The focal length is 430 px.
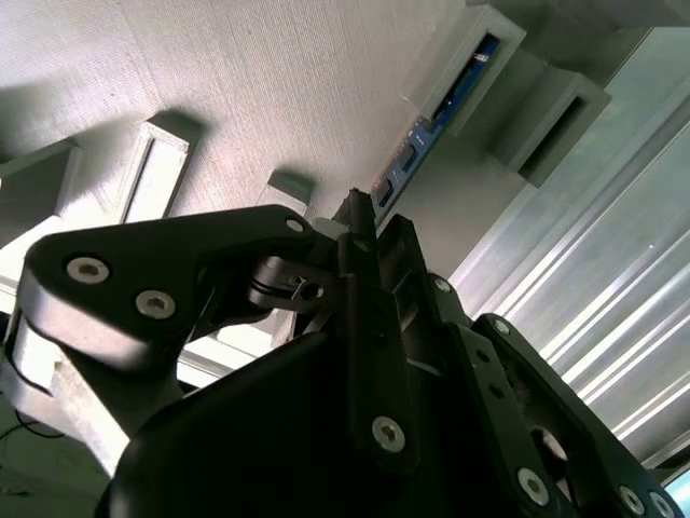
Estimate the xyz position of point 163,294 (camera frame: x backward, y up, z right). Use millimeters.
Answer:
(-76, -7, -32)

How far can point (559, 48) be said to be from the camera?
147 mm

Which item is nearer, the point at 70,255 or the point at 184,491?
the point at 184,491

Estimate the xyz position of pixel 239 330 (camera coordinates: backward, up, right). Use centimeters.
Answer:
(-21.4, -3.8, -5.2)

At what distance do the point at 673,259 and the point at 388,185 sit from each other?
0.471 feet

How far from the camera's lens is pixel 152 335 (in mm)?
68

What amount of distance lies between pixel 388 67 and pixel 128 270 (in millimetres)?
114

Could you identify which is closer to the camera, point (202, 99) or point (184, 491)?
point (184, 491)

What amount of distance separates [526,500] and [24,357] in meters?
0.086

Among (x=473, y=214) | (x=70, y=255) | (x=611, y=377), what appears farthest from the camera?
(x=611, y=377)

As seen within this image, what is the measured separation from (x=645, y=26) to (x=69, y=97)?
0.633 feet

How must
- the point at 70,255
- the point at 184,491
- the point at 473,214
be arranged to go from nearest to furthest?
the point at 184,491 < the point at 70,255 < the point at 473,214

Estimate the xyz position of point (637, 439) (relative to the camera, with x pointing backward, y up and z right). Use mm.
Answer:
(-254, -111, 177)

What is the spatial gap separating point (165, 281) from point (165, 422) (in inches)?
1.09

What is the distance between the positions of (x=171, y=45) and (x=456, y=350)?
13.4cm

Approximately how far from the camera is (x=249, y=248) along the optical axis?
9.9 cm

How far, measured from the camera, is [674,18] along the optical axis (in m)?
0.113

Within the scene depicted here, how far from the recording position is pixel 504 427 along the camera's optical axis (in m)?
0.077

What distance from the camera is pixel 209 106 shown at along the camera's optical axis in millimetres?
155

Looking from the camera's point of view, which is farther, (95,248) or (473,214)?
(473,214)

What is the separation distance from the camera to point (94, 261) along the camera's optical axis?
0.075 m

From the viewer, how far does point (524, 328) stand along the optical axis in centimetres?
21.3

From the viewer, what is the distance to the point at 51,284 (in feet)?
0.220
